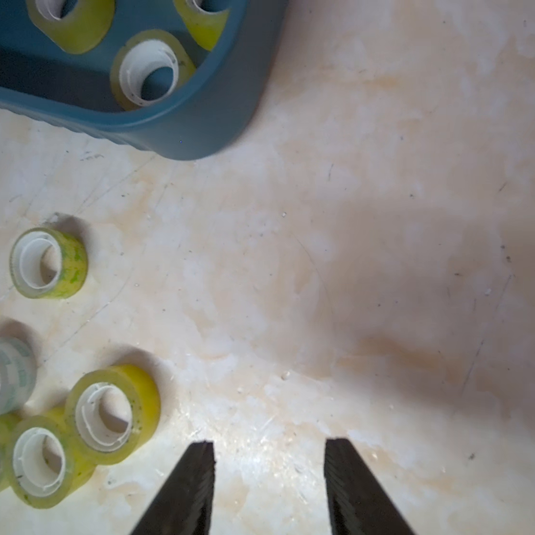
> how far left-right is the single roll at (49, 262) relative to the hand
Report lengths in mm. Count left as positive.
141
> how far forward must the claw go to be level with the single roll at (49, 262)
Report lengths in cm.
13.0
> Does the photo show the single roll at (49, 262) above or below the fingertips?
above
